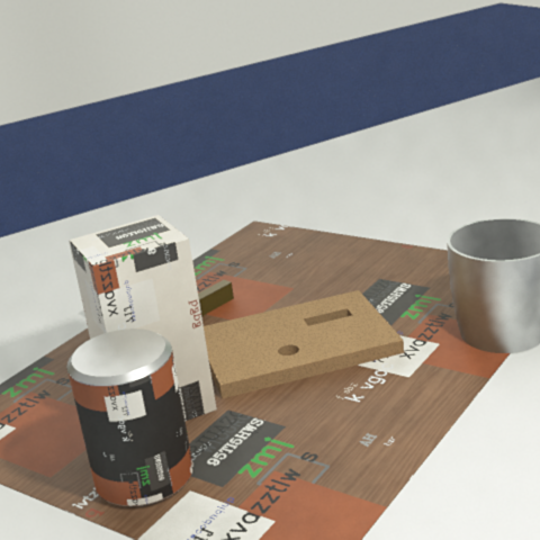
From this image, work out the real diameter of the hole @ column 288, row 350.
1.9 centimetres
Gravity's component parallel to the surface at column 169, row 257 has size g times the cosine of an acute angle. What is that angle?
0 degrees
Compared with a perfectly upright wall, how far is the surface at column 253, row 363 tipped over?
90 degrees
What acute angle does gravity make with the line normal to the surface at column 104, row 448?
90 degrees
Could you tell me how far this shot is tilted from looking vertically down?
65 degrees
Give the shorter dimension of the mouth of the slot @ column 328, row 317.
1.5 centimetres
